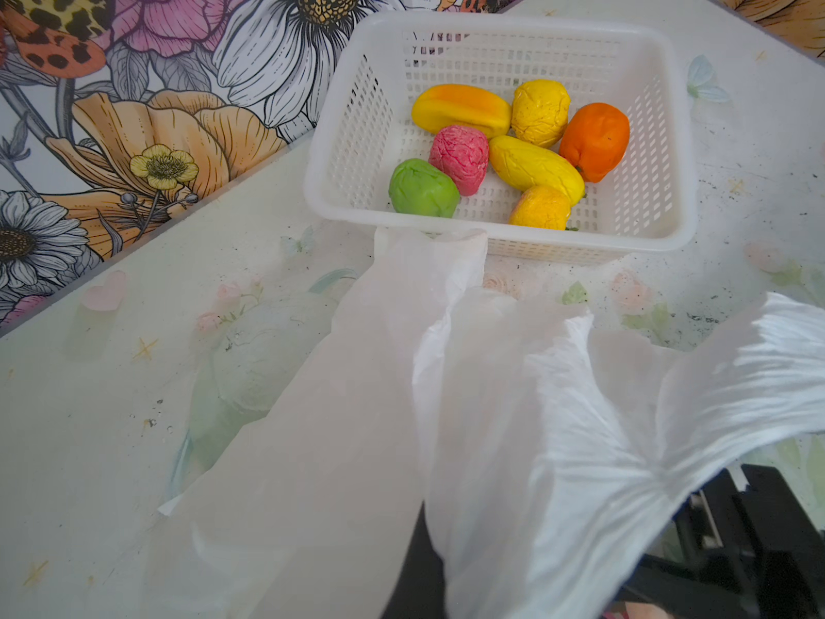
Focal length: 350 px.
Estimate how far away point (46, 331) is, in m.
0.402
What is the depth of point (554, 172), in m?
0.382
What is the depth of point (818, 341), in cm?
9.0
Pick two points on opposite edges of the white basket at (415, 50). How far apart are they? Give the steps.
Physical size ≈ 35.7 cm
Edges: (319, 118), (692, 152)
Size in the image = √((692 − 319)² + (152 − 118)²) = 375 px
